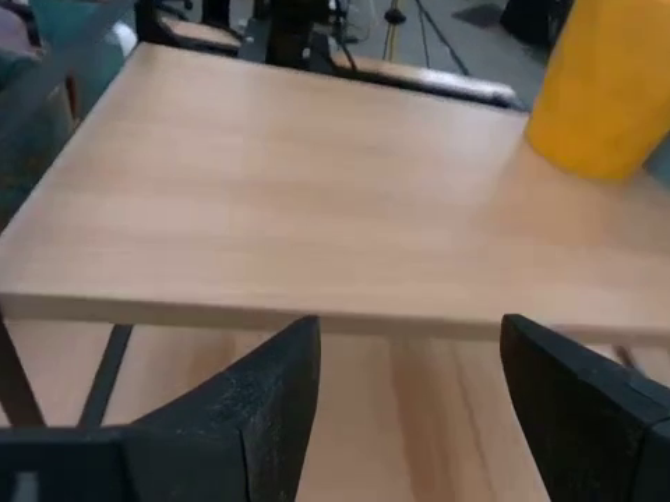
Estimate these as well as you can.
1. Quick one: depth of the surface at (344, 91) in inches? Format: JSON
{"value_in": 11.1}
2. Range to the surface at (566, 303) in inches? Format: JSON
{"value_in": 6.8}
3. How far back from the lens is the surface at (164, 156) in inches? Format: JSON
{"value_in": 7.6}
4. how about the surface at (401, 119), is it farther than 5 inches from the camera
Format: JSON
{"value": true}
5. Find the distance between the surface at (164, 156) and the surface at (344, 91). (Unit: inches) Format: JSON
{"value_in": 5.2}
